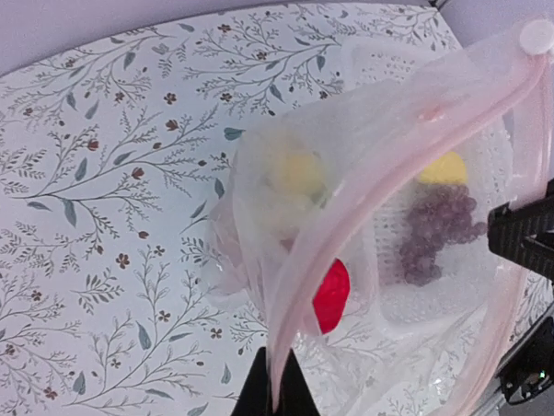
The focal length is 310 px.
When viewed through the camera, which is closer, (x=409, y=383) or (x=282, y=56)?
(x=409, y=383)

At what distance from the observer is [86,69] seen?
0.357 m

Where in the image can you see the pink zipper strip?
[421, 159]

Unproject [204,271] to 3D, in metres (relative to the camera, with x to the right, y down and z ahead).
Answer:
(-0.082, 0.073, 0.347)

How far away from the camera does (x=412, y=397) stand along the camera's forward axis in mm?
363

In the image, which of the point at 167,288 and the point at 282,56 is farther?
the point at 282,56

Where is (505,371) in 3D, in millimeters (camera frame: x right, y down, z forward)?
(410, 296, 408)

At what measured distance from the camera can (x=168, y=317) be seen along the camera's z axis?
328 mm

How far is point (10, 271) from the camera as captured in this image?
28.9cm

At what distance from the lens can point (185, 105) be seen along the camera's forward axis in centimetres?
37.9

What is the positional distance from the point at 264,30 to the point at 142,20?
0.191 metres

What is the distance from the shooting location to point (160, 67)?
0.381 meters

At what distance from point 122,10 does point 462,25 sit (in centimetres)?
69.3

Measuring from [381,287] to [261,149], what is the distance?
0.746ft

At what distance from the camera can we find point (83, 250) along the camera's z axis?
0.319 meters

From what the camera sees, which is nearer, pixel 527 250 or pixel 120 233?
pixel 527 250

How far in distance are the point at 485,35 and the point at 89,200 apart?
2.602ft

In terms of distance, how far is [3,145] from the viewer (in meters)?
0.311
